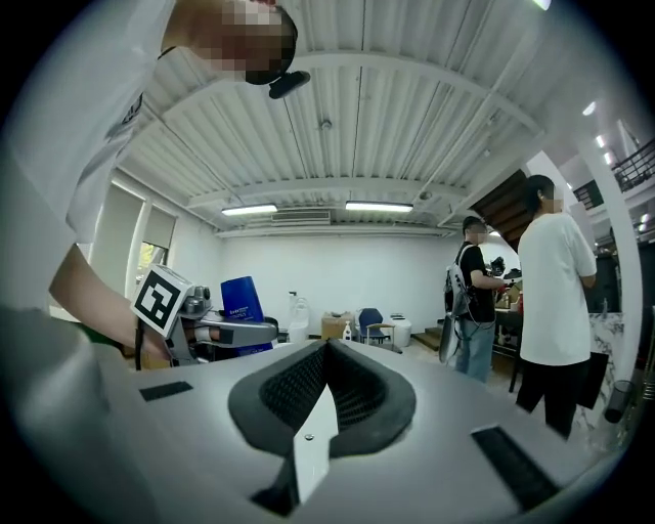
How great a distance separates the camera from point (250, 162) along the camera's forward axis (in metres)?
1.89

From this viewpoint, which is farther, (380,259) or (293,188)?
(380,259)

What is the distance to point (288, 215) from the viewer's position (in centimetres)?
310.5

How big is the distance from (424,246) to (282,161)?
3.71 meters

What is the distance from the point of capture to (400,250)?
366.3 centimetres

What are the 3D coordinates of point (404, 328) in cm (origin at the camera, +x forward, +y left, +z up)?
(272.3, -150.1, -129.5)

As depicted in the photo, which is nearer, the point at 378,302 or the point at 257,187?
the point at 257,187

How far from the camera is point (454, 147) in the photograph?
1198mm

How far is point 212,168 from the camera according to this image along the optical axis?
186.8cm

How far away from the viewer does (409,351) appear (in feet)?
8.01

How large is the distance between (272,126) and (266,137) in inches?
7.57

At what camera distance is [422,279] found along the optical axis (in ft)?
11.47

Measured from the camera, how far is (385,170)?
6.720ft

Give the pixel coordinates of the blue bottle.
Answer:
(241, 300)

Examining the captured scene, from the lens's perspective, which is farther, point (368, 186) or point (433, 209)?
point (433, 209)

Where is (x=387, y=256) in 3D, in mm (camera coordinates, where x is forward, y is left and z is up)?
(3661, -1455, 136)

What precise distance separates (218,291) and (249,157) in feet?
11.86

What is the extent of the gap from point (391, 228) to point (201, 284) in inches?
187.50
